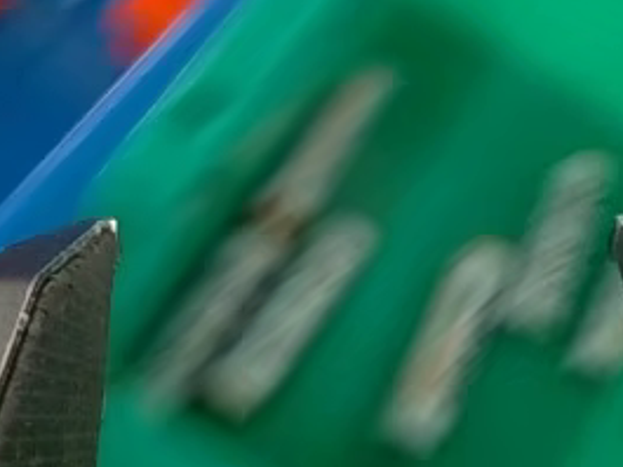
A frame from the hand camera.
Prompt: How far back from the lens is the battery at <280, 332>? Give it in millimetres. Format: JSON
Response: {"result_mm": 196}

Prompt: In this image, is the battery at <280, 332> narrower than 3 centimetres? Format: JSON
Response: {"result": true}

